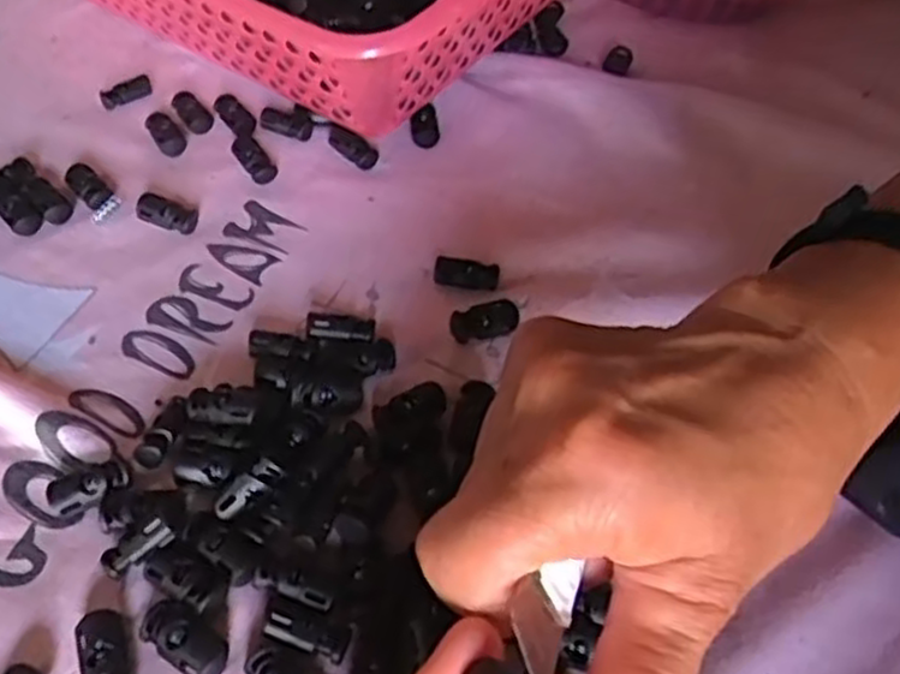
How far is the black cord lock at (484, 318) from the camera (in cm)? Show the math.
Endpoints: (449, 330), (519, 313)
True size ≈ 3.0 cm
Size in pixels = √((519 - 449)² + (330 - 313)²) = 72 px
Focal length ≈ 850 px
Depth = focal length · true size / size in pixels = 850 · 3.0 / 72 = 35.4 cm
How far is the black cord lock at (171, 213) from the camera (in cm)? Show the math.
Endpoints: (136, 203), (197, 223)
True size ≈ 3.0 cm
Size in pixels = √((197 - 136)² + (223 - 203)²) = 64 px
Depth = focal length · true size / size in pixels = 850 · 3.0 / 64 = 39.8 cm
